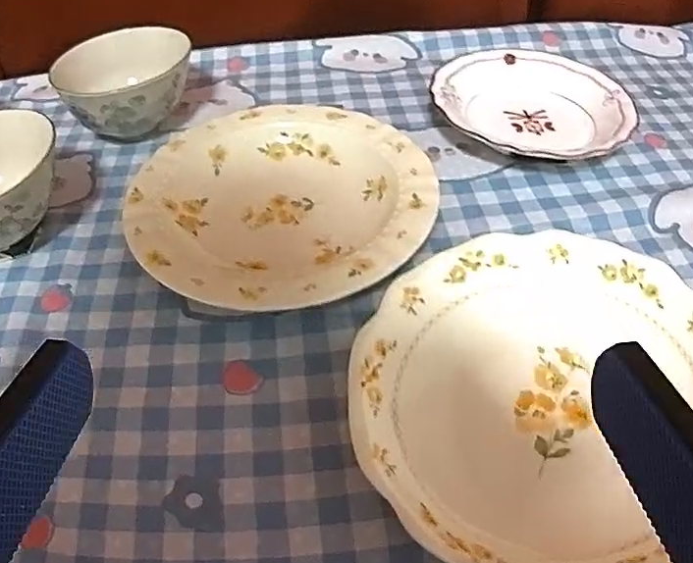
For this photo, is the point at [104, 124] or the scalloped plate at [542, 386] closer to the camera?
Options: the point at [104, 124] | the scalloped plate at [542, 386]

the scalloped plate at [542, 386]

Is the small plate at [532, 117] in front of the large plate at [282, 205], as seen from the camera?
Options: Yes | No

No

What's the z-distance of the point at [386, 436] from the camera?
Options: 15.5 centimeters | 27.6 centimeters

27.6 centimeters

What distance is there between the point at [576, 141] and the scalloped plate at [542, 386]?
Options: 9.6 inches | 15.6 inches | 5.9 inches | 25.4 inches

9.6 inches

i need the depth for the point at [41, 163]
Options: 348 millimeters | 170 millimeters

348 millimeters

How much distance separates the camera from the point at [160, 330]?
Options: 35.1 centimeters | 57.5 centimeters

35.1 centimeters

